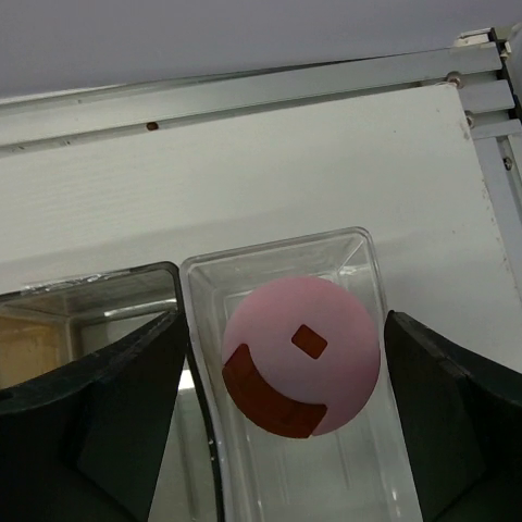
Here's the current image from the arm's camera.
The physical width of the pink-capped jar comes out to 0.046 meters.
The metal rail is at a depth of 0.277 meters.
